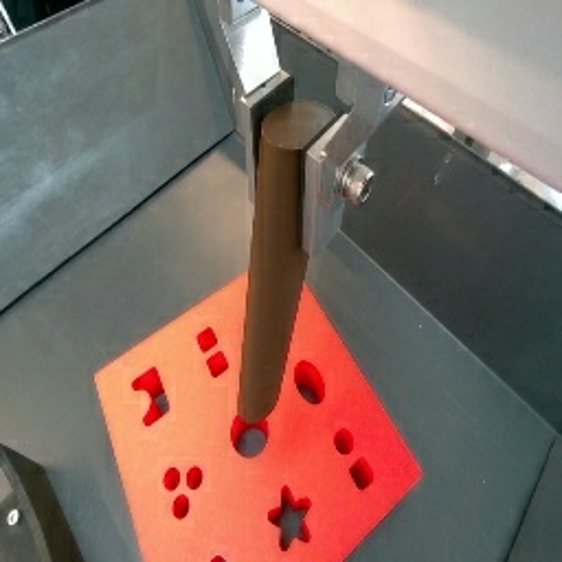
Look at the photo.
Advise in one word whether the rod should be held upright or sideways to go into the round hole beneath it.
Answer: Upright
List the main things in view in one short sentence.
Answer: A brown cylindrical rod, metal gripper fingers, a red board with shaped holes, and grey panels are in view.
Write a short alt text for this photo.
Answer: A gripper holds a brown rod over a round hole in a red board with cut-out shapes.
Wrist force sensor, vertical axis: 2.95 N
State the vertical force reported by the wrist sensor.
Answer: 2.95 N
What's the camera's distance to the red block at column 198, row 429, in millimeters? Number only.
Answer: 318
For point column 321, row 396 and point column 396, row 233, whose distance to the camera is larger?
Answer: point column 396, row 233
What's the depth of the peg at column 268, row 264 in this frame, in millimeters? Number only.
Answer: 149
